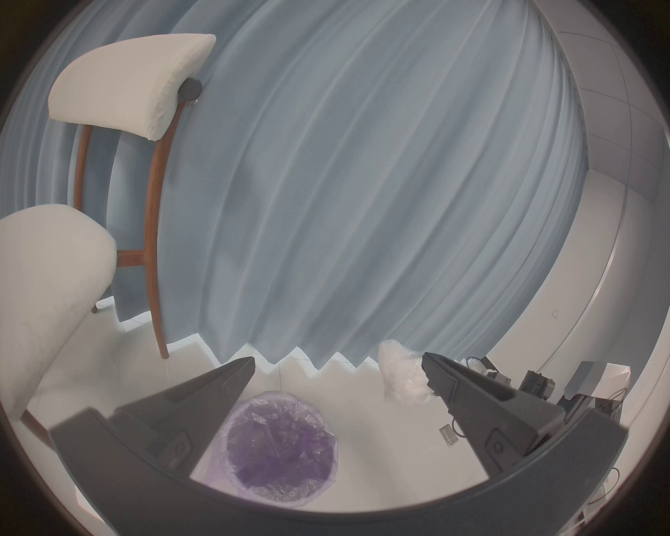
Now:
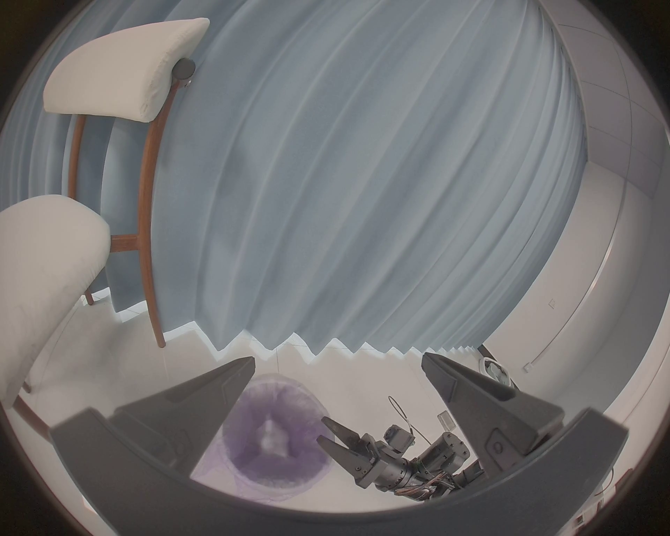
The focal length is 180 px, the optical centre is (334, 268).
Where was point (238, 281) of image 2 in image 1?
[243, 297]
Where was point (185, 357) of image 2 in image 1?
[188, 369]
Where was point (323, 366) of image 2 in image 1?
[325, 381]
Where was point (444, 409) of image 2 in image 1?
[446, 422]
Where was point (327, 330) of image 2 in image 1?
[330, 345]
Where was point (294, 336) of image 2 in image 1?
[297, 350]
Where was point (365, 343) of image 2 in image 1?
[368, 358]
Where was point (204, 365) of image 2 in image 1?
hidden
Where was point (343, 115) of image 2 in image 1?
[348, 134]
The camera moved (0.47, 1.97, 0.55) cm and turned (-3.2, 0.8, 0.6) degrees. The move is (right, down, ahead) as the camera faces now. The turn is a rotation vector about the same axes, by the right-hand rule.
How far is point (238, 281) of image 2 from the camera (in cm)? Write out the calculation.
Match in image 1: (243, 297)
Lens distortion: too large to triangulate
Depth by eye ≈ 41.6 cm
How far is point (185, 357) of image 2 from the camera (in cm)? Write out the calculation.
Match in image 1: (188, 369)
Lens distortion: too large to triangulate
Depth by eye ≈ 44.2 cm
